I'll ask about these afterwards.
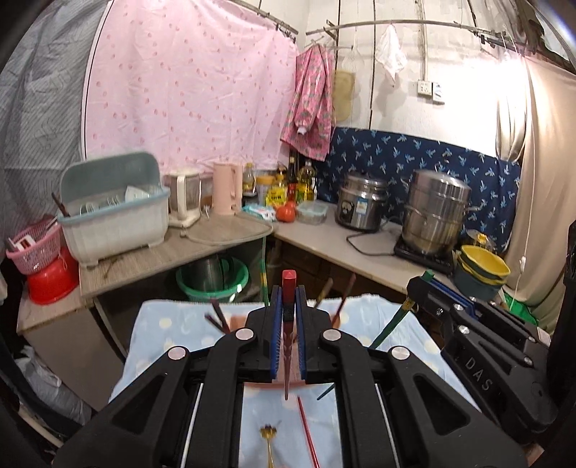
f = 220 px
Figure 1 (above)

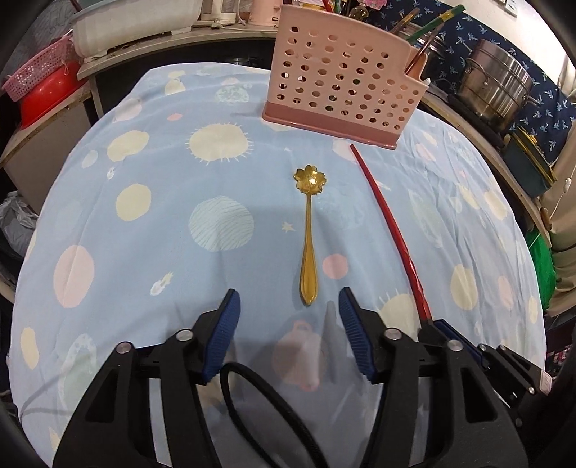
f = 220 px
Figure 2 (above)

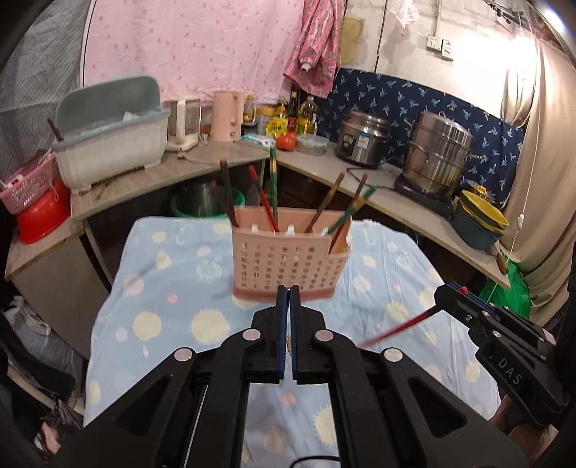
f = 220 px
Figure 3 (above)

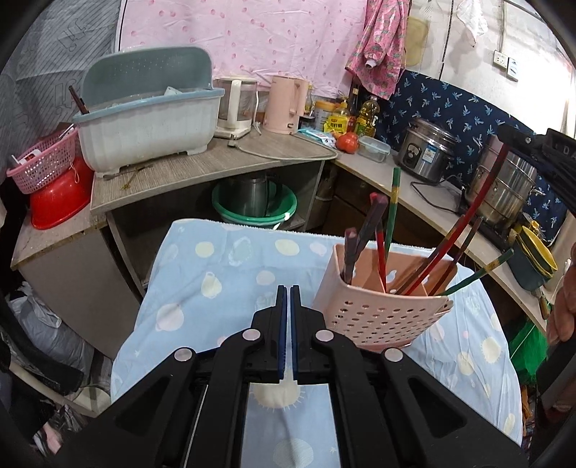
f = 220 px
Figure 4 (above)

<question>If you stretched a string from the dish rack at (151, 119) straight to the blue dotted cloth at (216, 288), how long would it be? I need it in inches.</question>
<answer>Approximately 16.2 inches.</answer>
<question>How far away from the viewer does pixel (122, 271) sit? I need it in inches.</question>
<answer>It's roughly 20.2 inches from the lens.</answer>
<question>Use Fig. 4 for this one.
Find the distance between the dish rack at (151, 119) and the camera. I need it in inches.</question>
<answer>15.4 inches or so.</answer>
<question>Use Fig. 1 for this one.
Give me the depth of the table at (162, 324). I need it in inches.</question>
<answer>17.4 inches.</answer>
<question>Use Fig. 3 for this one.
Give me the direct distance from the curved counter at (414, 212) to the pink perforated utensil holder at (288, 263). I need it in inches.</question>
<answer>Around 24.4 inches.</answer>
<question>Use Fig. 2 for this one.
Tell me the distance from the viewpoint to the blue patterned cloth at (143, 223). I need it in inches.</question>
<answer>5.6 inches or so.</answer>
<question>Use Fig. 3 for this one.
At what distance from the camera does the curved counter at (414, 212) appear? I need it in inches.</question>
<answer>It's roughly 28.4 inches from the lens.</answer>
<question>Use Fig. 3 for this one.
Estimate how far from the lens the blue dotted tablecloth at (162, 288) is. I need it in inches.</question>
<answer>Roughly 13.6 inches from the viewpoint.</answer>
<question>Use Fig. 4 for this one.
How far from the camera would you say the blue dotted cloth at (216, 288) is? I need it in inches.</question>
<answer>Its depth is about 12.6 inches.</answer>
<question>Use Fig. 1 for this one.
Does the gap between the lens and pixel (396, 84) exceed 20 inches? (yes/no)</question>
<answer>yes</answer>
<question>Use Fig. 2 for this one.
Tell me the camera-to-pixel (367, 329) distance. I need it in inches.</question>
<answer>The depth is 3.2 inches.</answer>
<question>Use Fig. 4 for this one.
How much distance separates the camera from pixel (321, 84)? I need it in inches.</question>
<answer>39.5 inches.</answer>
